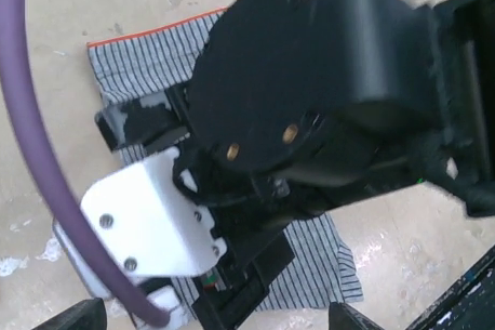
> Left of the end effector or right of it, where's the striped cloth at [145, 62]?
Left
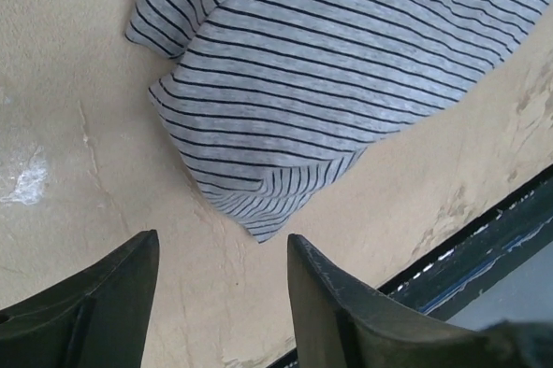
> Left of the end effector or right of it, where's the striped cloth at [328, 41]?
Right
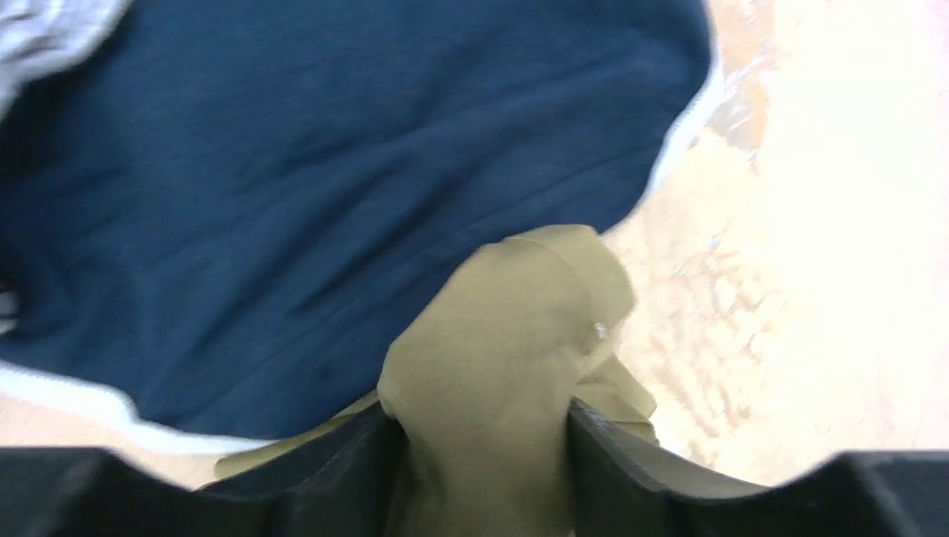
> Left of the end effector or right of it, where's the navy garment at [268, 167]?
Left
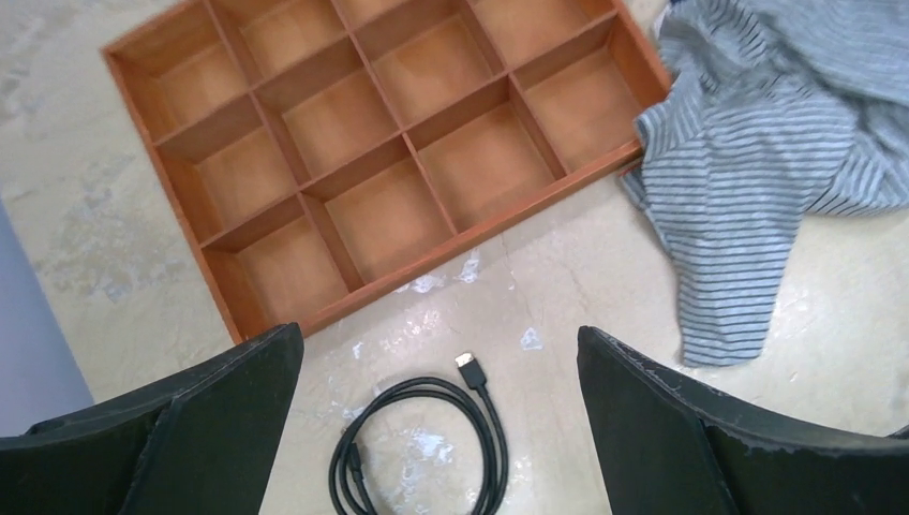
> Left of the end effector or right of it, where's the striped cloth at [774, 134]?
Right
